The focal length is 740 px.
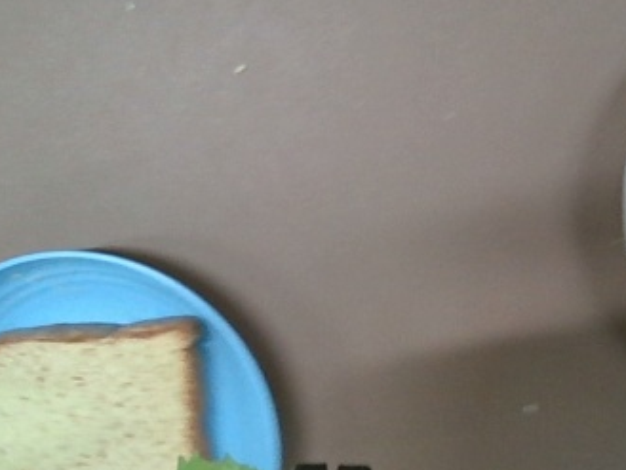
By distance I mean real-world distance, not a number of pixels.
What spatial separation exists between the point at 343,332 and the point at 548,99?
0.15 meters

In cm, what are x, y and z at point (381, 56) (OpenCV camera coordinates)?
(3.4, -8.7, 35.8)

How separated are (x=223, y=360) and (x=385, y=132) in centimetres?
14.1

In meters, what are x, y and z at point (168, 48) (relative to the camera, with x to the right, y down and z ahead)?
(-0.071, -0.093, 0.375)

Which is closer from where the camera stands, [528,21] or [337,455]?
[528,21]

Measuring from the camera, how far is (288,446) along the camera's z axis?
398 millimetres

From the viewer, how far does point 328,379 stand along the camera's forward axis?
1.273 ft

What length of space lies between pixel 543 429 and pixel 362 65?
0.680ft

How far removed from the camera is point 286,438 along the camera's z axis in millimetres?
397

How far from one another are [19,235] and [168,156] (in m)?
0.09

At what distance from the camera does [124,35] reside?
1.241ft

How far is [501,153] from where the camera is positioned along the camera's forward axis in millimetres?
354

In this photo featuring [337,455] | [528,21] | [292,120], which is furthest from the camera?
[337,455]

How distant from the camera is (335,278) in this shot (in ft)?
1.24

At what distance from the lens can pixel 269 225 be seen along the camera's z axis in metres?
0.38

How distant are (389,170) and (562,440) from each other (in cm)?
16.7

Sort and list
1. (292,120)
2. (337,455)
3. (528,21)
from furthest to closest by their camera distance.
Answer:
(337,455)
(292,120)
(528,21)

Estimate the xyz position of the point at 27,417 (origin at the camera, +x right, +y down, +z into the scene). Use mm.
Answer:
(-143, 92, 384)

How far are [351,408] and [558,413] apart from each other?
0.355 ft

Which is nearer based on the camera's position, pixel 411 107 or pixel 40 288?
pixel 411 107

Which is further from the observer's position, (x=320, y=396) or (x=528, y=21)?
(x=320, y=396)

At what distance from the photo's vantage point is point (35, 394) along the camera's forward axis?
382 mm

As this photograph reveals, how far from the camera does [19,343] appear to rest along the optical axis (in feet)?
1.26
